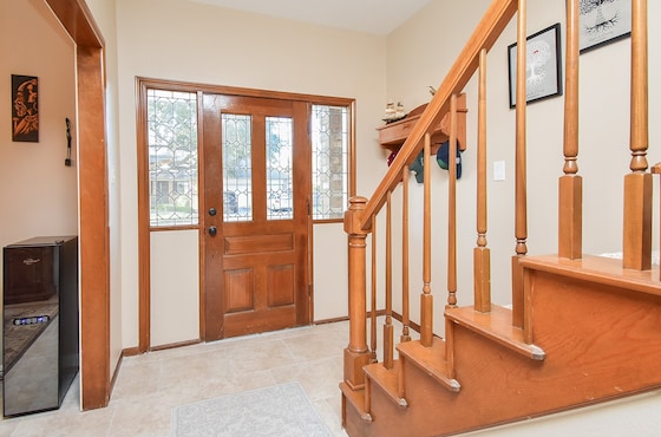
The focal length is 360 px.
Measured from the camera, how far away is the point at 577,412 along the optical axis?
2.53 feet

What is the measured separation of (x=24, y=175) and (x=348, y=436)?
263 centimetres

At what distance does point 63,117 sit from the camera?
2.46 meters

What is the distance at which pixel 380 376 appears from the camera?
1526mm

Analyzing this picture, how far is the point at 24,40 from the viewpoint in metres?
2.35

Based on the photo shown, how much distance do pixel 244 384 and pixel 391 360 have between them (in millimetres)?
1173

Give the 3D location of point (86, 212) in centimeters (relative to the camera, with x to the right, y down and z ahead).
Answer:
(-133, -4, 195)

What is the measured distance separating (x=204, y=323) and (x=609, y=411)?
2.76 meters

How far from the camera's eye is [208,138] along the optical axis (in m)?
2.87

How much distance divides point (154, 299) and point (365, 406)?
76.4 inches

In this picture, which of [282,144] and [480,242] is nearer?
[480,242]

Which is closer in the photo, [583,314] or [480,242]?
[583,314]

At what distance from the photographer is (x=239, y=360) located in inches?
103

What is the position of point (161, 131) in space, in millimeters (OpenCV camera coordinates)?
(-1326, -682, 2776)

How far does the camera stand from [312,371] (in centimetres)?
245

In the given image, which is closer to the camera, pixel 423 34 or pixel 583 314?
pixel 583 314

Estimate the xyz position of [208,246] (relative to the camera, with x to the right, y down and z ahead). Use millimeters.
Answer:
(-1003, 224, 2929)

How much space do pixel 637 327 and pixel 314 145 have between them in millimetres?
2858

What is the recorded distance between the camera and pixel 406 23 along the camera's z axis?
3178mm

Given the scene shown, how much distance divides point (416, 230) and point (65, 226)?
2.68 metres

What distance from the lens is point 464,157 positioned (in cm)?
261

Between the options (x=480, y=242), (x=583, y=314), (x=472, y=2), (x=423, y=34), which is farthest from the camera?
(x=423, y=34)

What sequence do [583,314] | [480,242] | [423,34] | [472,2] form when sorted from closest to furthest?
[583,314]
[480,242]
[472,2]
[423,34]
